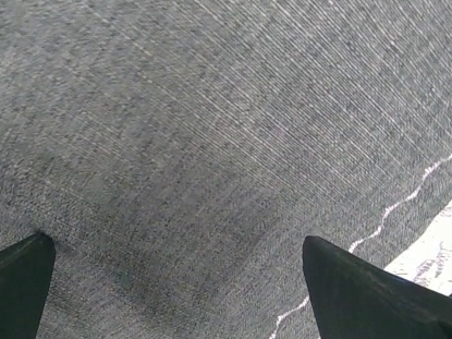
**Question:** Is the grey cloth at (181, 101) inside 9cm of the manipulator's finger tips?
**Answer:** Yep

